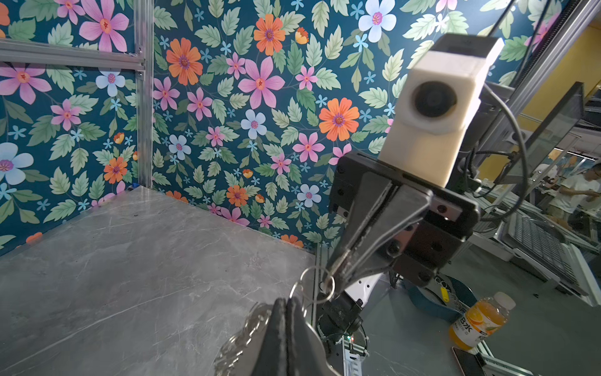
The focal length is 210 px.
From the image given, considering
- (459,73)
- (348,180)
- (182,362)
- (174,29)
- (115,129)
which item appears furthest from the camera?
(115,129)

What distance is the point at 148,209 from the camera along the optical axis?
70.6 cm

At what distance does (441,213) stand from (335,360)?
1.634 ft

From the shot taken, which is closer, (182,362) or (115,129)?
(182,362)

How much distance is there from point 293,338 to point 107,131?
819 millimetres

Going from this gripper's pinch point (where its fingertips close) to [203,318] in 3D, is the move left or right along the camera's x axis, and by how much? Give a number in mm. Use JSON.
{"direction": "left", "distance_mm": 196}

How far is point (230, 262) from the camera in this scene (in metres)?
0.64

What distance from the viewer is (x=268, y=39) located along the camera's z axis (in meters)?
0.58

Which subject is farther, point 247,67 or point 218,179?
point 218,179

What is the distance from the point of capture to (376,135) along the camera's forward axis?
0.64m

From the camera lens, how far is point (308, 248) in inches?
33.90

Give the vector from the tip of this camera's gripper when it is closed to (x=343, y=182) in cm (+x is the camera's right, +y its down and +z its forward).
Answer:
(4.9, -5.7, 9.0)

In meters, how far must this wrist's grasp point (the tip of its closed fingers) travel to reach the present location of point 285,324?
0.02

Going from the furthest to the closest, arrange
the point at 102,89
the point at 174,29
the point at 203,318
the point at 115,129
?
the point at 115,129 > the point at 174,29 > the point at 102,89 > the point at 203,318

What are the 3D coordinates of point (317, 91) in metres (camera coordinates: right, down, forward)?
(0.087, -0.271, 0.618)

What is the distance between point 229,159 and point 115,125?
353mm

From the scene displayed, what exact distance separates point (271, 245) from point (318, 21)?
2.121 feet

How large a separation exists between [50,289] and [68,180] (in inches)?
10.75

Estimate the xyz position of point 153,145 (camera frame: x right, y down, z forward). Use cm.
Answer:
(-50.5, -15.8, 78.9)

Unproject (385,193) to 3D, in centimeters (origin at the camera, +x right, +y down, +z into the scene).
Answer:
(6.8, 0.2, 14.7)

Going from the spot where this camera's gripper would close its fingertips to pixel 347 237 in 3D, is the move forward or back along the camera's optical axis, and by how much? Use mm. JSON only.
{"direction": "forward", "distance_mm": 32}

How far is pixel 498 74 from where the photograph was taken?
53.0 centimetres

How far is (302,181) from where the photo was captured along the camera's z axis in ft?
2.46

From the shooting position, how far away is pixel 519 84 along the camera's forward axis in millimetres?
519

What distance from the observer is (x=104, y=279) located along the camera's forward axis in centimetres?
48.9

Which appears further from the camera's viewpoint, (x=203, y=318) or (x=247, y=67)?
(x=247, y=67)

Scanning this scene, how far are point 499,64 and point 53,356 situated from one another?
1.10 metres
